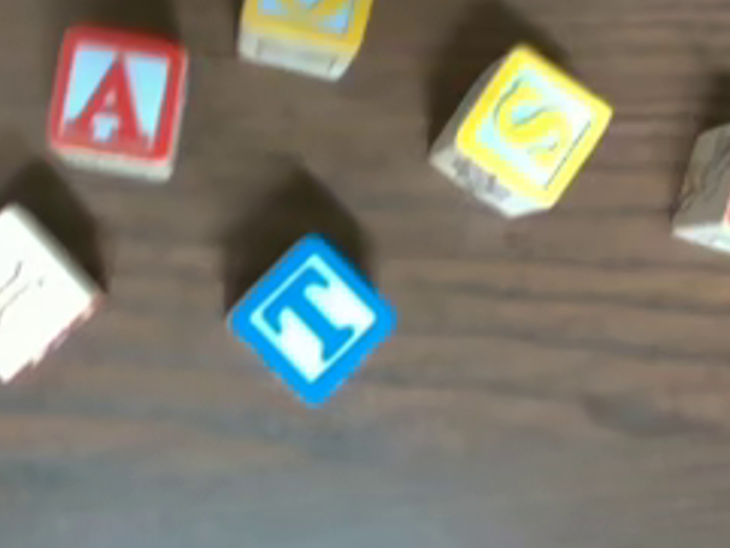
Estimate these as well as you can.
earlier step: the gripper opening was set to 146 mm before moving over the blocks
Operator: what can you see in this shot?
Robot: several toy letter blocks, some only partly in frame, spread out on a dark brown wood surface.
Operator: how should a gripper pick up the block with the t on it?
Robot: line the jaws up with two opposite sides of the block, since it's turned diagonally, and squeeze gently.
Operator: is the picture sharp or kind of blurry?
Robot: it's kind of blurry, with soft edges and not much fine detail.
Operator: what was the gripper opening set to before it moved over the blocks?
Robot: it was set to 146 mm.
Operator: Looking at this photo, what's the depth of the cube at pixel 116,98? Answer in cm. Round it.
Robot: 23cm
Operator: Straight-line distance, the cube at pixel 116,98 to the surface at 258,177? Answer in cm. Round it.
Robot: 5cm
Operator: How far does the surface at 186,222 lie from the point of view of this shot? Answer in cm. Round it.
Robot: 26cm
